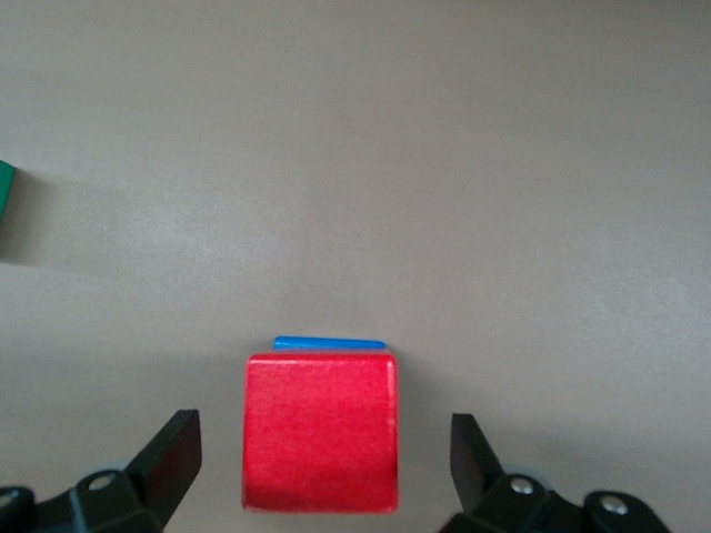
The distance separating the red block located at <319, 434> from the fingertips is 32 millimetres.
